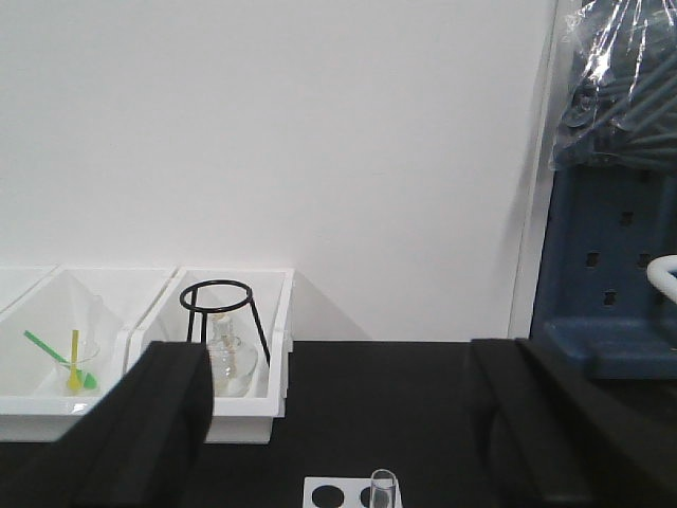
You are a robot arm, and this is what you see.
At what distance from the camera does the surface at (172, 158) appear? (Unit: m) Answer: 0.673 meters
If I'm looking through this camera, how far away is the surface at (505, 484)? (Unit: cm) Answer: 8.3 centimeters
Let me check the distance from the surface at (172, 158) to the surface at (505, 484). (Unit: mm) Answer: 652 millimeters
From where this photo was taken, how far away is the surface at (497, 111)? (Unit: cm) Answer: 66.1 centimeters
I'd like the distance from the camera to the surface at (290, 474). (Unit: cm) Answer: 51.8 centimeters
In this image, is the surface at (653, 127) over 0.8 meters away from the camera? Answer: no
